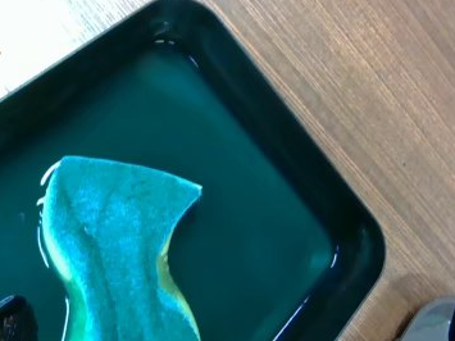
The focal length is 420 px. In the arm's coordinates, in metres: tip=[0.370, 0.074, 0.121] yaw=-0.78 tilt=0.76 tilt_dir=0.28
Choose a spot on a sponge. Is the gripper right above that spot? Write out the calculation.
Sponge: at (117, 204)
Going straight down, the gripper lands at: (149, 285)
Gap right in the image ~ -0.016 m
Gap up in the image ~ 0.035 m
Image right, in the arm's axes = (cos(yaw), sin(yaw)) = (cos(-0.78), sin(-0.78)) = (0.711, -0.703)
Image up, in the arm's axes = (-sin(yaw), cos(yaw)) = (0.703, 0.711)
Move = gap right * image right + gap up * image up = -0.016 * (0.711, -0.703) + 0.035 * (0.703, 0.711) = (0.013, 0.036) m
Target = tip + move = (0.370, 0.074) + (0.013, 0.036) = (0.383, 0.110) m
Length of the move = sqrt(0.013**2 + 0.036**2) = 0.038 m
Lined up (within 0.02 m)? 0.038 >= 0.02, so no
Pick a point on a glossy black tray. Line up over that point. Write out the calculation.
Glossy black tray: at (159, 100)
Going straight down, the gripper lands at: (149, 285)
Gap right in the image ~ 0.007 m
Gap up in the image ~ 0.097 m
Image right, in the arm's axes = (cos(yaw), sin(yaw)) = (cos(-0.78), sin(-0.78)) = (0.711, -0.703)
Image up, in the arm's axes = (-sin(yaw), cos(yaw)) = (0.703, 0.711)
Move = gap right * image right + gap up * image up = 0.007 * (0.711, -0.703) + 0.097 * (0.703, 0.711) = (0.073, 0.064) m
Target = tip + move = (0.370, 0.074) + (0.073, 0.064) = (0.443, 0.138) m
Length of the move = sqrt(0.073**2 + 0.064**2) = 0.097 m
Already lined up (within 0.02 m)? 0.097 >= 0.02, so no
